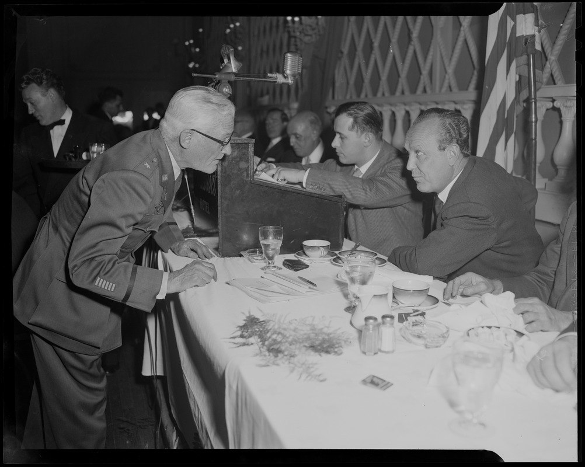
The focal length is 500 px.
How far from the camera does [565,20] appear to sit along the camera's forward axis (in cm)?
328

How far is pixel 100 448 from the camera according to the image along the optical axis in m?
2.01

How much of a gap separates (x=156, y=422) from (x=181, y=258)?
0.89 metres

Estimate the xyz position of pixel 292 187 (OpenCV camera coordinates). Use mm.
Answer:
(-1, -215, 2299)

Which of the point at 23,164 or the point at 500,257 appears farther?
the point at 23,164

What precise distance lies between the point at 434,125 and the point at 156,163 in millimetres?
1251

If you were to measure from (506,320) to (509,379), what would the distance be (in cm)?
31

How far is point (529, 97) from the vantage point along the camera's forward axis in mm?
3246

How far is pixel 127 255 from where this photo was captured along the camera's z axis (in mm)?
2008

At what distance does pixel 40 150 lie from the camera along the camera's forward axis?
144 inches

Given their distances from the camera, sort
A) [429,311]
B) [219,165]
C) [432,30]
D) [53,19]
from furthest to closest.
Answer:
[53,19] > [432,30] > [219,165] > [429,311]

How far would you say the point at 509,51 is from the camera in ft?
10.8

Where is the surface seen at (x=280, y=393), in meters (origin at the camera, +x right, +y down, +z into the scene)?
(-0.03, 0.35, 1.09)

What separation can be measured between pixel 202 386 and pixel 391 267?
98 cm

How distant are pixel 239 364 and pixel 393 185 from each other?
186cm

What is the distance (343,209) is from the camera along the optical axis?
2408mm

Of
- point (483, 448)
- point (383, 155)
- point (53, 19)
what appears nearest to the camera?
point (483, 448)

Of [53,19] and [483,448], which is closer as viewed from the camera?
[483,448]

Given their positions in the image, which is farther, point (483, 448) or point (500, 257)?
point (500, 257)

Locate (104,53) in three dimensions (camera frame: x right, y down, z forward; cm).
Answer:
(-351, -335, 925)

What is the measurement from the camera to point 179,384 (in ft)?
6.38

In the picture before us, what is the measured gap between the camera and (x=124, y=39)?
363 inches

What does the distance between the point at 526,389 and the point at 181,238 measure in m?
1.68
